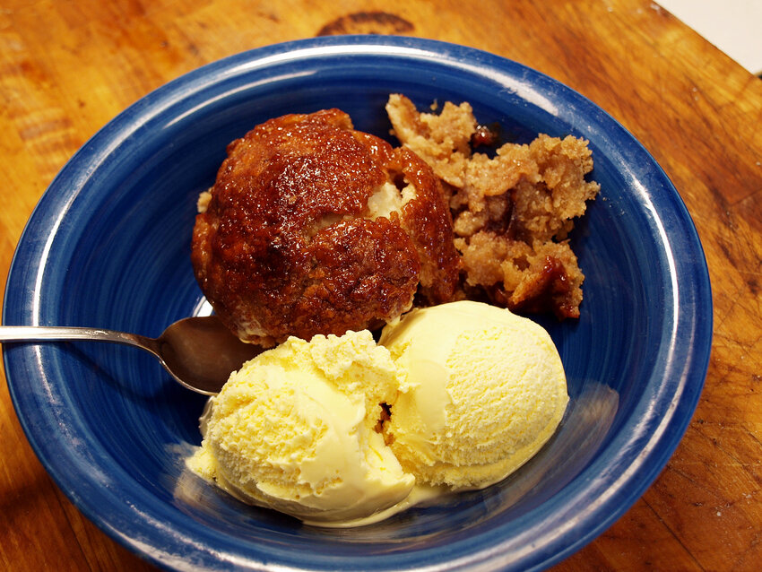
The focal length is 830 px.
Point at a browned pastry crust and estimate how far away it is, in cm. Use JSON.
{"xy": [320, 230], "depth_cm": 22.1}
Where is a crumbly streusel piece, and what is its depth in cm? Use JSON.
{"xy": [506, 205], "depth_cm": 24.9}
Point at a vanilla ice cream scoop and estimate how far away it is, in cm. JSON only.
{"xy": [307, 431], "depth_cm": 20.2}
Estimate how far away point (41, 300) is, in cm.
22.3
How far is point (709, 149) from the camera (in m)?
0.26
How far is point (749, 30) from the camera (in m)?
0.32
